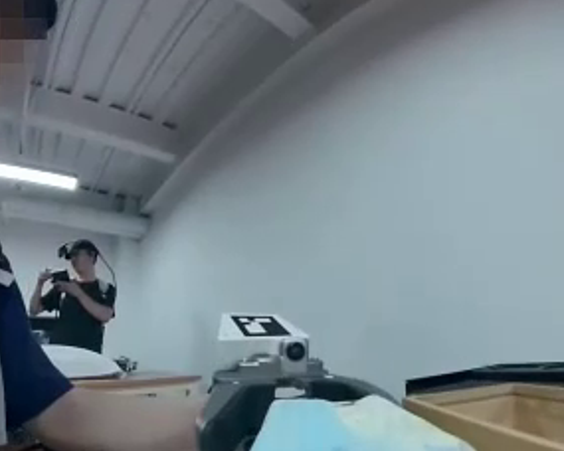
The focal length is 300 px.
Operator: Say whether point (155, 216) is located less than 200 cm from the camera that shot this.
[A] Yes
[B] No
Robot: [B]
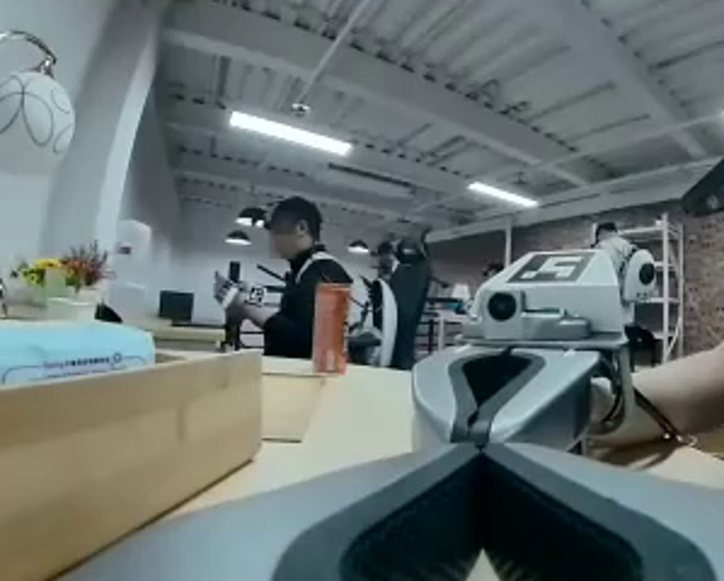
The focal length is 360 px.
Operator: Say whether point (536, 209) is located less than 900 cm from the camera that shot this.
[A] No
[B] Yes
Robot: [B]
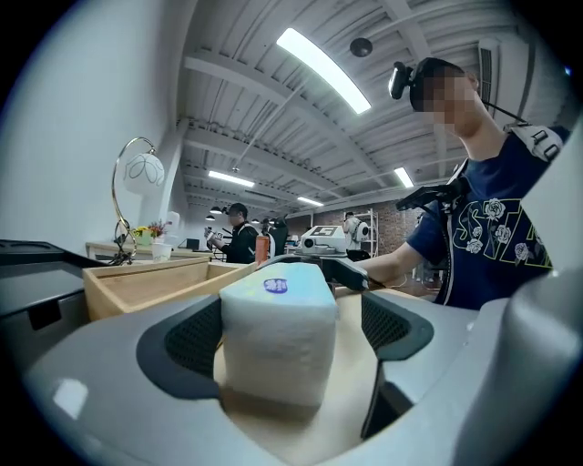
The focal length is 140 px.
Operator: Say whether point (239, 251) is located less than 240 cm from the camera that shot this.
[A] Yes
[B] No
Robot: [A]
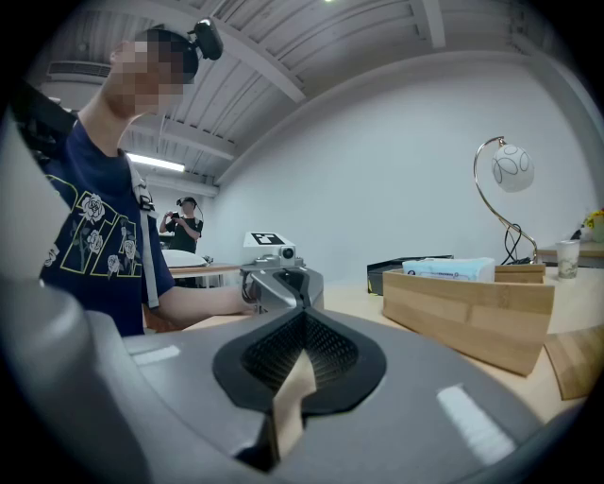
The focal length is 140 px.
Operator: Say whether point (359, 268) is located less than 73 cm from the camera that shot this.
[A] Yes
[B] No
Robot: [B]
